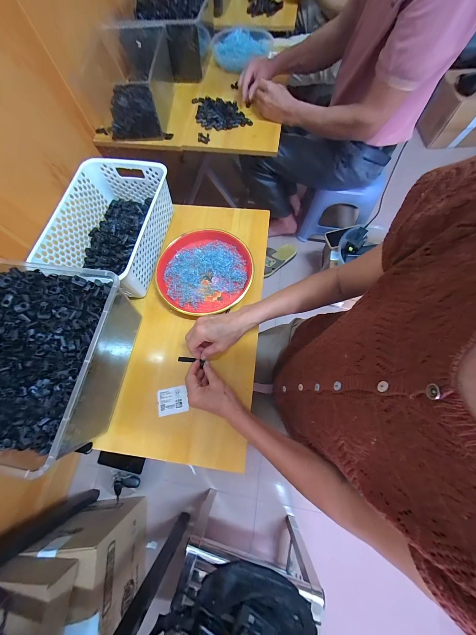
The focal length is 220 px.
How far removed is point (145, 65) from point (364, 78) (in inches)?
28.99

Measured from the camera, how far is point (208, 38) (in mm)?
818

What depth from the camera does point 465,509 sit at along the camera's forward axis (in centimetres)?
15.1

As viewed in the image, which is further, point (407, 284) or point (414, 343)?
point (407, 284)

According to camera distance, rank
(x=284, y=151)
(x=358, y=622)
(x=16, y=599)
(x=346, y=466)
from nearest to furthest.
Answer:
(x=346, y=466)
(x=16, y=599)
(x=284, y=151)
(x=358, y=622)

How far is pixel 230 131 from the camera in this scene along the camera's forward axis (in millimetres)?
705

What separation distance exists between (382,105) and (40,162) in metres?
0.876

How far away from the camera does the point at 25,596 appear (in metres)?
0.459

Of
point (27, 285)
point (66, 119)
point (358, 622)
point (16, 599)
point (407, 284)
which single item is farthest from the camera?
point (358, 622)

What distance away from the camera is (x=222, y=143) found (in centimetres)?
69.3

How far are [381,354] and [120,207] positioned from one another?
67.1 centimetres

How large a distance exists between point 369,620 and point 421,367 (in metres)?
1.573

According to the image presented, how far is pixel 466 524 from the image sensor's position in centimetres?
15.1

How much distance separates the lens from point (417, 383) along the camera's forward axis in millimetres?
185

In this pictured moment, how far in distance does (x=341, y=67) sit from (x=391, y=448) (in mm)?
1047

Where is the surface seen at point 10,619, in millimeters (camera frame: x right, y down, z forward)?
(-466, 619, 448)

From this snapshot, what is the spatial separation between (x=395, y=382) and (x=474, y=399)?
0.059m

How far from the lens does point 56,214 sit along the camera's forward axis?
0.461 meters

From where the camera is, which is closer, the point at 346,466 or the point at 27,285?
the point at 346,466

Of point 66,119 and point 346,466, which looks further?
point 66,119

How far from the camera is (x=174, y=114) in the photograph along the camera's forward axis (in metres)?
0.988

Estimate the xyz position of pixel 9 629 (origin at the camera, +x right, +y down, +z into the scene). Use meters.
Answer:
(-0.457, 0.624, 0.437)

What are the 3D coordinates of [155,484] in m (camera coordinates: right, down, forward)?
(-0.309, 0.625, 0.815)
